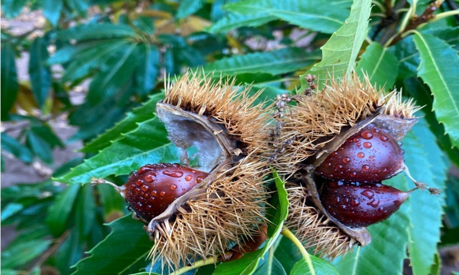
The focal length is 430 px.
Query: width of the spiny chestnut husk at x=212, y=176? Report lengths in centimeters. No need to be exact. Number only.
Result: 4
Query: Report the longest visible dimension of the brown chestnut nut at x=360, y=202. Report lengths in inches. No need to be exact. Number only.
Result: 1
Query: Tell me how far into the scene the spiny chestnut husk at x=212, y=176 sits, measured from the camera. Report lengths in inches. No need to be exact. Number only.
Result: 6
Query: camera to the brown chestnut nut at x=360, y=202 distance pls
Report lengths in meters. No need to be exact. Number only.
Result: 0.15
